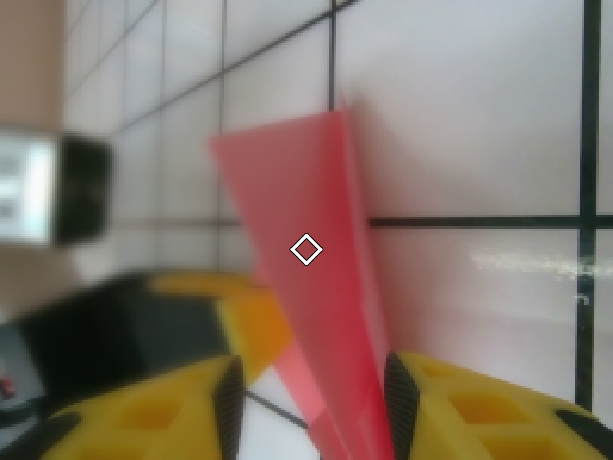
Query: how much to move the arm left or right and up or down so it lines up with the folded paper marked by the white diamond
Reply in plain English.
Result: 0.2 centimeters left and 1.0 centimeters up should do it.
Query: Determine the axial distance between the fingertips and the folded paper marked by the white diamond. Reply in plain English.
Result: 4.5 centimeters or so.
